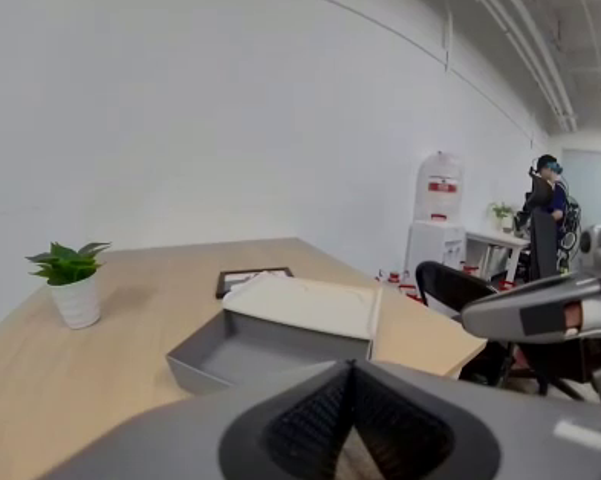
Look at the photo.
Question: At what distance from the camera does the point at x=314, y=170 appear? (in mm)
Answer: 1185

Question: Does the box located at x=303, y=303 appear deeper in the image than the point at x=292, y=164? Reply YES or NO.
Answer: NO

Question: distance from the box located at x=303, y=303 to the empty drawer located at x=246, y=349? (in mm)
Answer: 117

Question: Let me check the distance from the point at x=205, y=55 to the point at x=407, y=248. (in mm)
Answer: 1652

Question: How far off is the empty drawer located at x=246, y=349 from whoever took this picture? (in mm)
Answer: 346

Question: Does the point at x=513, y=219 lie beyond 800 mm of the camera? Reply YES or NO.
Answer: YES

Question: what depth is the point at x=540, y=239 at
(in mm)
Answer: 728

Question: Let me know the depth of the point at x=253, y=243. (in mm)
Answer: 1065

